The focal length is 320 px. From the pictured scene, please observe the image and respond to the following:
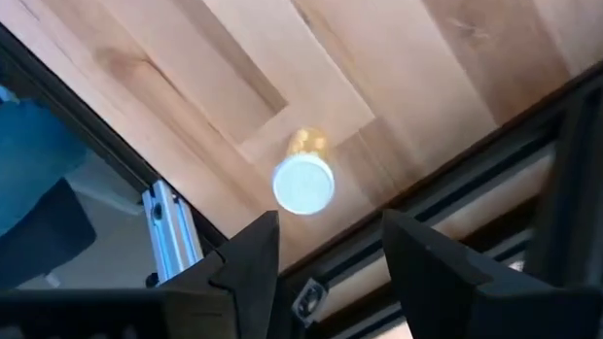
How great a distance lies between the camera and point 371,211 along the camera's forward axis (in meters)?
0.208

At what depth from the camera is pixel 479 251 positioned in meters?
0.188

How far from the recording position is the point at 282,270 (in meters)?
0.229

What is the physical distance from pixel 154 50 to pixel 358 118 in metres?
0.121

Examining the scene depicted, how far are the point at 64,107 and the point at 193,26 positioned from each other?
3.79 inches

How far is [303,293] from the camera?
20.7 centimetres

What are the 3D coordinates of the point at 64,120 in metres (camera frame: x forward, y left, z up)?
(0.191, 0.144, 0.030)

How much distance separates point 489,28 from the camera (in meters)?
0.162

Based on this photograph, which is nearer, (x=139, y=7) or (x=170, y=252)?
(x=139, y=7)

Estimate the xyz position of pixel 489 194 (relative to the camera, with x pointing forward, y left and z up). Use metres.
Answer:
(0.187, -0.114, -0.015)

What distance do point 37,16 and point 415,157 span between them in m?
0.228

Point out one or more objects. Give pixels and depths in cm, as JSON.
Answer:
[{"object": "yellow bottle", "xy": [302, 182], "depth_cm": 13.9}]

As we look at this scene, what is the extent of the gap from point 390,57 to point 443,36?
2.9 centimetres

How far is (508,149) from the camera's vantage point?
172 millimetres

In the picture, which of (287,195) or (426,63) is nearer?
(287,195)

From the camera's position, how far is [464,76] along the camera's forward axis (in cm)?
17.2

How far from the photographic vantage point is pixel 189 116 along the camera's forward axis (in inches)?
7.43

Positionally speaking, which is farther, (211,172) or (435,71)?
(211,172)
